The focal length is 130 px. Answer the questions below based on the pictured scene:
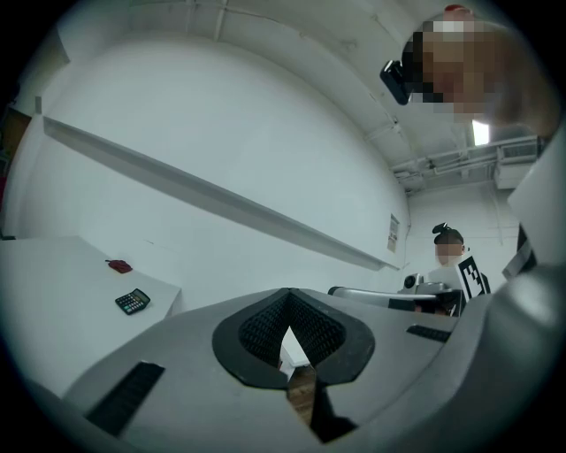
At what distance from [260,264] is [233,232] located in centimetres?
28.0

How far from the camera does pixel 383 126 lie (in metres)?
1.16

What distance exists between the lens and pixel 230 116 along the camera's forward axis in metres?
0.67

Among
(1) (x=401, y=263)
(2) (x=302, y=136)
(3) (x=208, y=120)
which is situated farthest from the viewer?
(1) (x=401, y=263)

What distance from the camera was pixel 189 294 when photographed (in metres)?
0.70

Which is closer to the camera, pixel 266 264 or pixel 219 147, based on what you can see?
pixel 219 147

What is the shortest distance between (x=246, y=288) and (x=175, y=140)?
3.312 ft

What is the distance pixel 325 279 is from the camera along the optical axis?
1.12 m

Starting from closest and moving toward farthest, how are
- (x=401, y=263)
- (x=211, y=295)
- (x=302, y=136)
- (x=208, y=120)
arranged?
(x=208, y=120)
(x=211, y=295)
(x=302, y=136)
(x=401, y=263)

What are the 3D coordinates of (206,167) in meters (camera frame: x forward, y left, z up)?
(0.630, 0.424, 0.315)

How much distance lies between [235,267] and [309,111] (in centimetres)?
140.6

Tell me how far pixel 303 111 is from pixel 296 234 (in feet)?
3.45

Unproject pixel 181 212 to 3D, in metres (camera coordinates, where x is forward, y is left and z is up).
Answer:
(0.684, 0.619, 0.077)

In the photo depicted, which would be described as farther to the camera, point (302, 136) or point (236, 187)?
point (302, 136)

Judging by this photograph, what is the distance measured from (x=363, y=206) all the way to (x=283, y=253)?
0.93m

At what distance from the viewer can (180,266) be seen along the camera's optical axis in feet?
2.24

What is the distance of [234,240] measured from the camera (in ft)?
2.66

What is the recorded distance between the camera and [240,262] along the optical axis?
826 mm

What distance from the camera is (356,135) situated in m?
1.28

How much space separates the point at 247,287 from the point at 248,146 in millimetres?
910

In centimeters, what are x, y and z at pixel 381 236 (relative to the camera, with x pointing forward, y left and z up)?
(141.8, -117.9, -13.5)

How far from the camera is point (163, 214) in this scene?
0.64 meters

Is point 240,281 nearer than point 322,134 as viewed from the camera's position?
Yes
